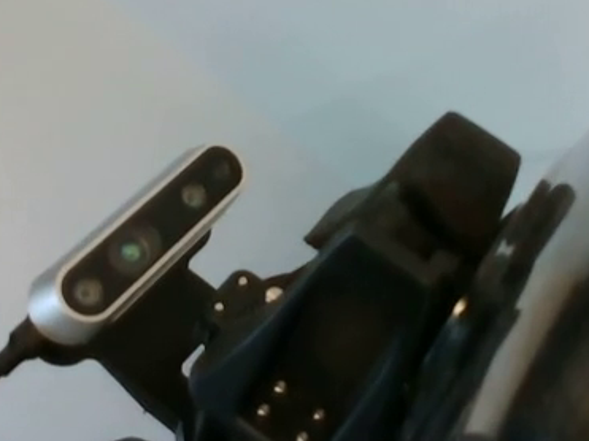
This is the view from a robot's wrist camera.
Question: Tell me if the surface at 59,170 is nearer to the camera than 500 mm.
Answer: No.

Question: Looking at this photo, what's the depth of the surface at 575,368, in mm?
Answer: That's 146 mm.

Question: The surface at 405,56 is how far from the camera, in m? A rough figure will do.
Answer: The surface at 405,56 sits about 0.73 m away.

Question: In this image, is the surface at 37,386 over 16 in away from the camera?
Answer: Yes.

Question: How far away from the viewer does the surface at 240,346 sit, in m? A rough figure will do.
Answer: 0.24 m.

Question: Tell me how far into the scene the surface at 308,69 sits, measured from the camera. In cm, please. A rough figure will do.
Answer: Roughly 75 cm.

